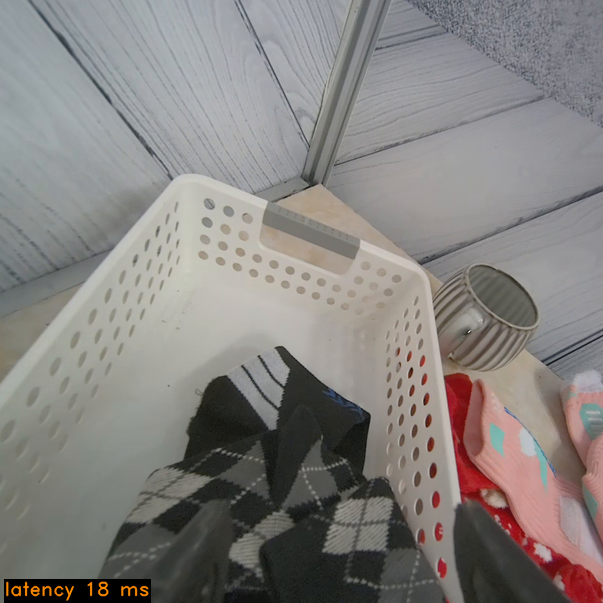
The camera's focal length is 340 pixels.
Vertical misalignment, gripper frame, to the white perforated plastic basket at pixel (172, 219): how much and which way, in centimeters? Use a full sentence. Measured in the wrist cam image, the white perforated plastic basket at pixel (172, 219)'s vertical distance from the end effector's aim line is 4.0 cm up.
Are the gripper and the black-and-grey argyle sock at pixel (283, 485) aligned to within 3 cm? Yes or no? No.
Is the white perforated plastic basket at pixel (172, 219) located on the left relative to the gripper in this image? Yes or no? Yes.
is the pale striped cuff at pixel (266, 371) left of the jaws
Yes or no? Yes.
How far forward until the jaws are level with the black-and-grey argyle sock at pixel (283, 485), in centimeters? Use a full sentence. To be level with the black-and-grey argyle sock at pixel (283, 485), the gripper must still advance 5.7 cm.
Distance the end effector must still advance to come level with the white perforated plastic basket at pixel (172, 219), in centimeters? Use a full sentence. The forward offset of the white perforated plastic basket at pixel (172, 219) from the gripper's fingertips along the tool axis is 17.6 cm.
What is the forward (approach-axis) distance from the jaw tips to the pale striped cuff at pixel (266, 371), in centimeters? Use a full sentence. Looking down the gripper's axis, the fingertips are behind the pale striped cuff at pixel (266, 371) by 12.8 cm.
